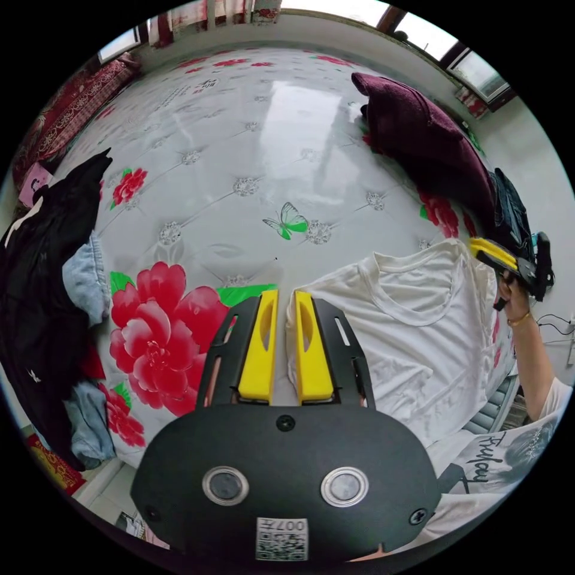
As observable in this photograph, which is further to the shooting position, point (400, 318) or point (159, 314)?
point (400, 318)

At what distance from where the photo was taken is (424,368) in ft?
0.784

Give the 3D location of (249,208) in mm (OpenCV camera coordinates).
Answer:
(-60, -122, 225)

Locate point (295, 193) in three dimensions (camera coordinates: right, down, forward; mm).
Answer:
(8, -153, 236)

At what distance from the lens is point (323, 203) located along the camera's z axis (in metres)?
0.241

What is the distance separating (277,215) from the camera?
0.753 feet

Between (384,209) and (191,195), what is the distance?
13.10 inches

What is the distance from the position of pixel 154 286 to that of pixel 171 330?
7.2cm

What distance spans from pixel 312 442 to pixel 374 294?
9.43 inches

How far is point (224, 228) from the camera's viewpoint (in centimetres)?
21.9

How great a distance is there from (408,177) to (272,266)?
384 millimetres

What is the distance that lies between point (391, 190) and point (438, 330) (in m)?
0.292

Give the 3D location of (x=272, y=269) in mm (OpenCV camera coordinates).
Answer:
(-25, -31, 222)

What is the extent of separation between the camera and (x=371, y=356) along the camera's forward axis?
237mm

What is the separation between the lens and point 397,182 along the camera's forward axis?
0.271 meters

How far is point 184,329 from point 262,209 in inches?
7.96

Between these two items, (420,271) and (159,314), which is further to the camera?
(420,271)

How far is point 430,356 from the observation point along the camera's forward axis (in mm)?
242

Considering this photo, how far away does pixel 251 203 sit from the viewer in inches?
8.91

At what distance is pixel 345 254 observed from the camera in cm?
23.8

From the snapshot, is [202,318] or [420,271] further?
[420,271]
